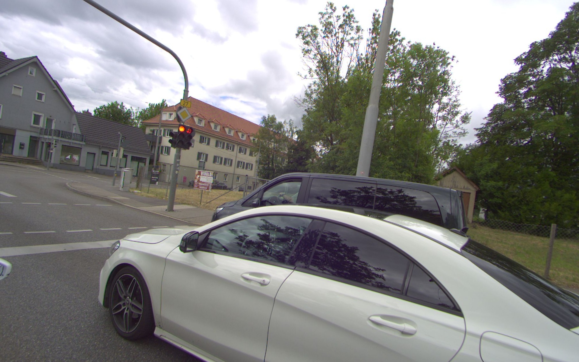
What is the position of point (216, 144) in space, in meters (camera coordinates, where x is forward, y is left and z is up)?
(55.13, 13.82, 7.90)

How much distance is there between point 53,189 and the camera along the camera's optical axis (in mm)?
14190

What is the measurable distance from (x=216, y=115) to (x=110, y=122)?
2042cm

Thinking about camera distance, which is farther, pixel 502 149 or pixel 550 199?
pixel 502 149

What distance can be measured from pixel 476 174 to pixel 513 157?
8.07 feet

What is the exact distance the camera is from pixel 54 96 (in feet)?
121

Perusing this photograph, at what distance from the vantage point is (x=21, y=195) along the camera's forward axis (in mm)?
10702

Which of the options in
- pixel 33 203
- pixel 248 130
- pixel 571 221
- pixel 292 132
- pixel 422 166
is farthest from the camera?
pixel 248 130

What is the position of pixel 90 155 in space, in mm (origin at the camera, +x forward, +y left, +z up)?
(37482, 25250, 4115)

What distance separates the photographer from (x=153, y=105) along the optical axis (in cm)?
6190

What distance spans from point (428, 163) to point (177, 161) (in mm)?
43305

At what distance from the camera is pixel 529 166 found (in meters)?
19.9

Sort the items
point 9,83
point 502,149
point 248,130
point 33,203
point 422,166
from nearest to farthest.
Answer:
point 33,203, point 422,166, point 502,149, point 9,83, point 248,130

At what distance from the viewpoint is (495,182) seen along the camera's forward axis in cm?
1955

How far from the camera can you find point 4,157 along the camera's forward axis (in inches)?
1289

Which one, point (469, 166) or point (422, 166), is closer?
point (422, 166)

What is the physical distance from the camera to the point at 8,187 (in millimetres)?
12415

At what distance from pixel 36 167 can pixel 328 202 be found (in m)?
41.0

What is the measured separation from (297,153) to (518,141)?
29.3m

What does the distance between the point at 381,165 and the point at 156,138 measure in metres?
47.3

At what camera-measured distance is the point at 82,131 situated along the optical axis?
37.3m

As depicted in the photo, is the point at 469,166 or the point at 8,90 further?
the point at 8,90

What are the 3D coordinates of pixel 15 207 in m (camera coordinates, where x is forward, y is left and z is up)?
(8.25, 7.62, -0.49)
